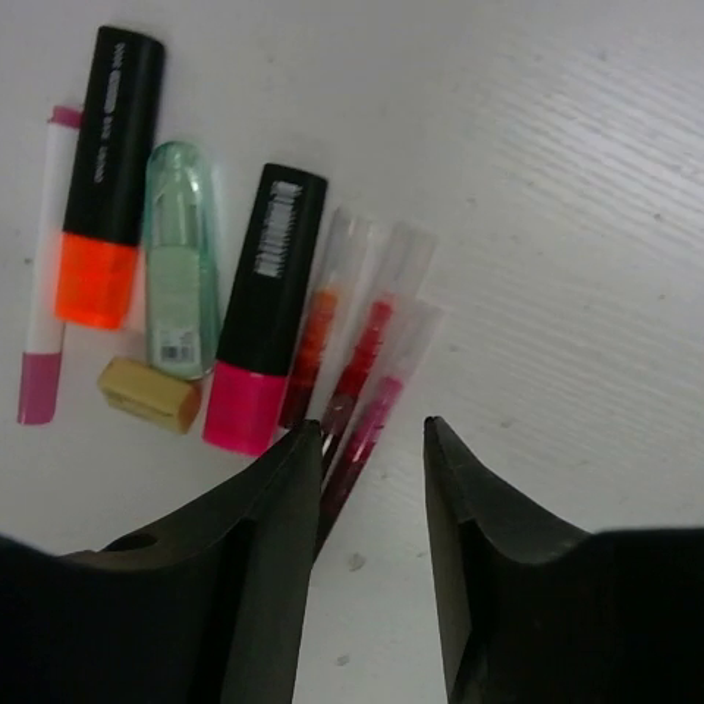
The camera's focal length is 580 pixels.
How much does the wrist need to advance for the fingertips to be even with the pink pen seen at (421, 323)?
Approx. 6.5 centimetres.
In 3D, how far are the fingertips from the marker seen at (46, 330)?
Approx. 15.1 centimetres.
Whether the pink pen seen at (421, 323) is to the gripper's right.
Yes.
